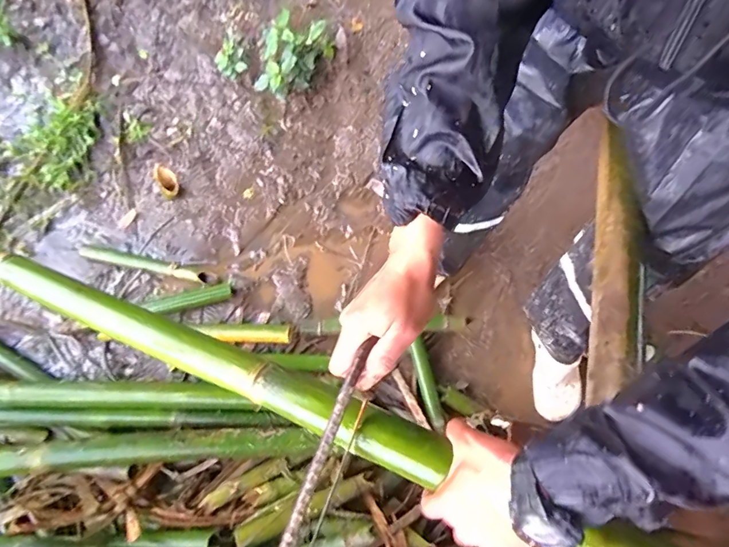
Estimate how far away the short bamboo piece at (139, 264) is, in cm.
111.5
